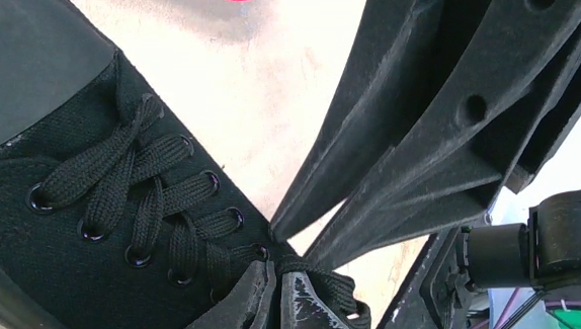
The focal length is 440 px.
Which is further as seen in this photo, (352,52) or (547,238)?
(547,238)

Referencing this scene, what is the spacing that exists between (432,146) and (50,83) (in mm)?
114

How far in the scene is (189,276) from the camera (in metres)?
0.144

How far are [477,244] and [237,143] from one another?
0.947ft

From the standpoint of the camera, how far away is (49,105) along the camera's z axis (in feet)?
0.424

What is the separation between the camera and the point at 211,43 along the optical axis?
9.56 inches

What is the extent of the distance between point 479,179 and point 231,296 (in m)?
0.098

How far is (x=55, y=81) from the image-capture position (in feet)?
0.432

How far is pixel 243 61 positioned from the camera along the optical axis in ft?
0.852

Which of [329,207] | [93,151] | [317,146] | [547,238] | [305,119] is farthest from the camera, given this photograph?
[547,238]

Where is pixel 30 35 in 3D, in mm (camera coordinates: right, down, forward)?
(-75, -37, 130)

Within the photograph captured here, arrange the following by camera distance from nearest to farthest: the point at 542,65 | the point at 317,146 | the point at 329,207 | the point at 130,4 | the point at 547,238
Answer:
the point at 542,65
the point at 317,146
the point at 329,207
the point at 130,4
the point at 547,238

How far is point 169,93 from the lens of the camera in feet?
0.706

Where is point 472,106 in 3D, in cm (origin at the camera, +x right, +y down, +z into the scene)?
(5.2, -1.6, 12.4)

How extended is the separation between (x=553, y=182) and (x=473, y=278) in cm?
33.6

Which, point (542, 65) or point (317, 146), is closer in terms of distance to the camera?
point (542, 65)

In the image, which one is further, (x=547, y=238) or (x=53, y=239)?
(x=547, y=238)

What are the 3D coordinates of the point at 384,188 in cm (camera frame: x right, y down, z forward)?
(3.0, 0.8, 13.7)

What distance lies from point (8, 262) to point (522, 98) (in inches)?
6.15

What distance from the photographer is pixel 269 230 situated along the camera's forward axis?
16.5cm

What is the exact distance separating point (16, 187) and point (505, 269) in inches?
15.69

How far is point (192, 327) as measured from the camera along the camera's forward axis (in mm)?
86

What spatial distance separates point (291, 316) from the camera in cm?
9.1
